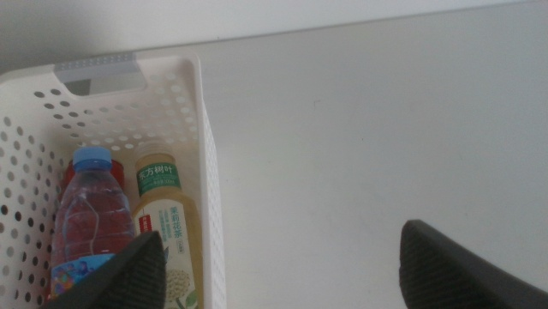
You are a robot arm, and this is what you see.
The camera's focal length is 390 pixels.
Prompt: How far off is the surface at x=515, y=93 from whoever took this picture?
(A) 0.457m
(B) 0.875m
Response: (A)

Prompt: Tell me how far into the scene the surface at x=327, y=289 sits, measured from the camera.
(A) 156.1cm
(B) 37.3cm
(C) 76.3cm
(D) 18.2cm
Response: (B)

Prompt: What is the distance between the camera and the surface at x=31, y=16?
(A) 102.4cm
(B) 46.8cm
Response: (B)

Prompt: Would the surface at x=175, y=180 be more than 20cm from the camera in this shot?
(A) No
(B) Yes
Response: (B)

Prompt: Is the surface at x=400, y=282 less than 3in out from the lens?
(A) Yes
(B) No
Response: (B)

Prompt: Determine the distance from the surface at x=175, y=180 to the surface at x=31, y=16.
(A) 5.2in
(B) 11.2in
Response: (B)

